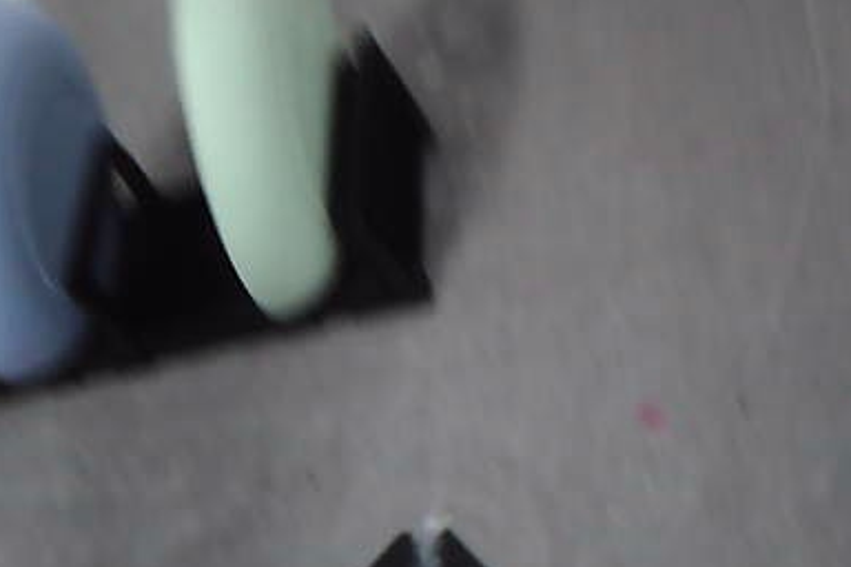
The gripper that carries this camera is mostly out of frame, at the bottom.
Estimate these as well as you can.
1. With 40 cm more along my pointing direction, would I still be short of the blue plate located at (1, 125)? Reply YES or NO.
NO.
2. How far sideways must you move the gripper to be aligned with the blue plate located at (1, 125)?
Something like 18.0 cm to the left.
